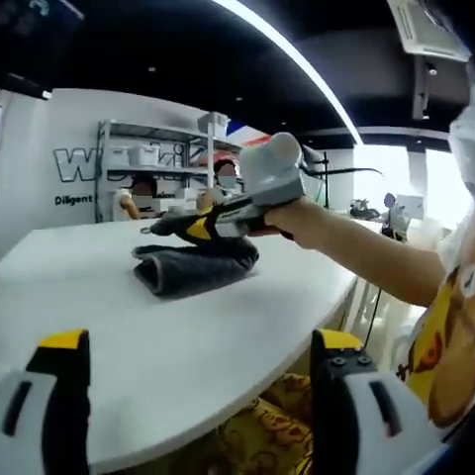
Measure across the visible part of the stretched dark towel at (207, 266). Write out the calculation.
True size: about 21.7 cm
Endpoints: (136, 273), (254, 263)
Size in the image = sqrt((254 - 136)^2 + (273 - 263)^2) = 118 px
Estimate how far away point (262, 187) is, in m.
0.235
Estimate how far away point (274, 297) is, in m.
0.284
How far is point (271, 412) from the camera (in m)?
0.291
